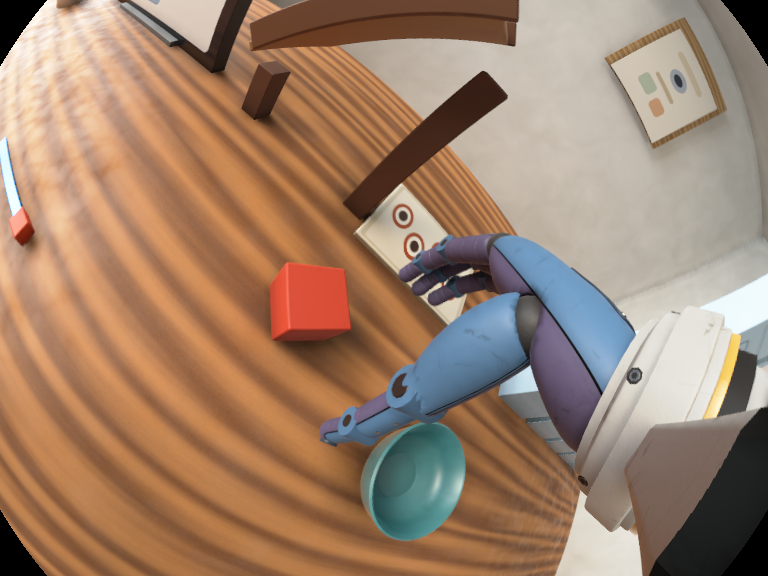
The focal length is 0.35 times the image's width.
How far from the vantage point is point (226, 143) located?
0.227 m

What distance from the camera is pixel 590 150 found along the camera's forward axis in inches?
57.59

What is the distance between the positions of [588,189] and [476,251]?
7.908 ft

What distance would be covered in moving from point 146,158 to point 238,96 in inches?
6.22

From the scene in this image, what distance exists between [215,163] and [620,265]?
9.996ft

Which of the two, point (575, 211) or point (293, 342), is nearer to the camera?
point (293, 342)

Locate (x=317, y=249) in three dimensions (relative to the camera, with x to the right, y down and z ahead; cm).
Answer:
(-6.7, -3.9, 26.1)

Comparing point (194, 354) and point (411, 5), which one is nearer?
point (411, 5)

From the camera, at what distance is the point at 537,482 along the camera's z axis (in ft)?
1.250

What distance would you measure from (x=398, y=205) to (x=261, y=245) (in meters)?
0.197

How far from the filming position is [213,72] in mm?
232

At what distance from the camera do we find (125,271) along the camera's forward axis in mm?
140

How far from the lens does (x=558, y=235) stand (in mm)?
2102

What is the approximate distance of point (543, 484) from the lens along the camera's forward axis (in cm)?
39.4

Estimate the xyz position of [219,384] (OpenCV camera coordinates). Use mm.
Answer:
(-125, 73, 167)

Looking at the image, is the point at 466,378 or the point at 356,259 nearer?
the point at 466,378

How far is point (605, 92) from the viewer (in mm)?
1086

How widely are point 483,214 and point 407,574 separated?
25.18 inches

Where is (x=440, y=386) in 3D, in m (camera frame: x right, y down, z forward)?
(0.020, 0.035, 0.090)

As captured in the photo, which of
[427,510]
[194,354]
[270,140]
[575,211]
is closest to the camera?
[194,354]

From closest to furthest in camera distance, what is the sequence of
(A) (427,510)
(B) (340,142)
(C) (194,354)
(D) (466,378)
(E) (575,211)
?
(D) (466,378)
(C) (194,354)
(A) (427,510)
(B) (340,142)
(E) (575,211)

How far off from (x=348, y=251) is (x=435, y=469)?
25.6 cm

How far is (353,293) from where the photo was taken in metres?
0.271
